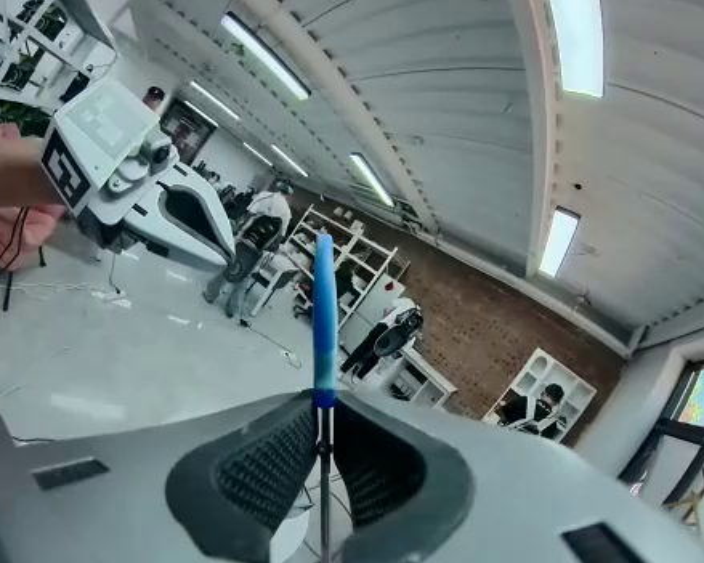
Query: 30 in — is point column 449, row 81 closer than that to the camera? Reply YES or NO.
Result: NO.
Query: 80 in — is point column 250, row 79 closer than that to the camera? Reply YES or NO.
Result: NO.
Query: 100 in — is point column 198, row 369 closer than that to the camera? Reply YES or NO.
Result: YES.
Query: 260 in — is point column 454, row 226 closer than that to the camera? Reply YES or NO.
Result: YES.
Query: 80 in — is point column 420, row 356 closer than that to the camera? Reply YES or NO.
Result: NO.
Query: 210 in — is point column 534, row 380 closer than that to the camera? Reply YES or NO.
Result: YES.
